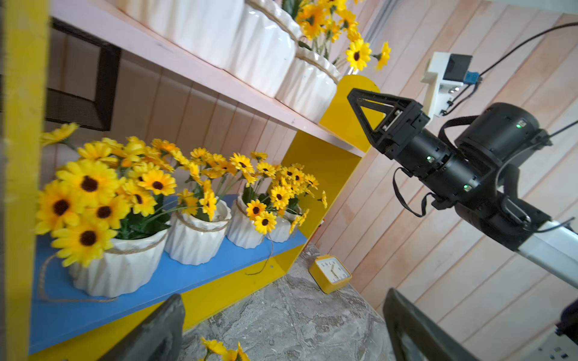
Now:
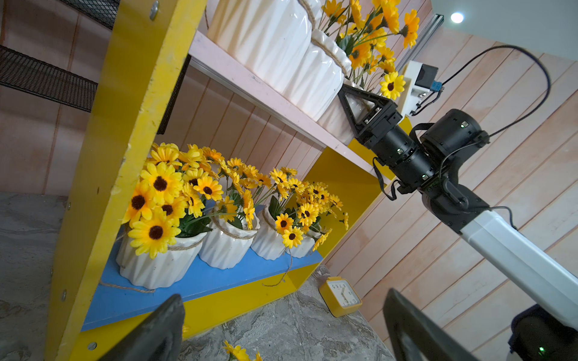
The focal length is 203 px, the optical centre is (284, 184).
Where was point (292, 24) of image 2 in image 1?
out of view
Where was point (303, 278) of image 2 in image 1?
[290, 261]
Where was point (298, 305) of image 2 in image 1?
[287, 288]
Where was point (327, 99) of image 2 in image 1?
[279, 70]
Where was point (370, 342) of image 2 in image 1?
[362, 312]
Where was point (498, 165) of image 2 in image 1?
hidden
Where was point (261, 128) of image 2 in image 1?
[231, 114]
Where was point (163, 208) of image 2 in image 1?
[99, 210]
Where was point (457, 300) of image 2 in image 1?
[440, 261]
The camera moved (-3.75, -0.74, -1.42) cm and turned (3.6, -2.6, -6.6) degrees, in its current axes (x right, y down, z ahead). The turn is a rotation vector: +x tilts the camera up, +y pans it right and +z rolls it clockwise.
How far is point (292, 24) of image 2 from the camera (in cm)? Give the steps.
Same point in image 1: out of view, so can't triangulate
Depth by eye ≈ 17.2 cm
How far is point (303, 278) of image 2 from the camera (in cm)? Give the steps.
Same point in image 1: (290, 261)
Lens distortion: small, but non-square pixels can throw off triangulation
Depth by eye ≈ 59.0 cm
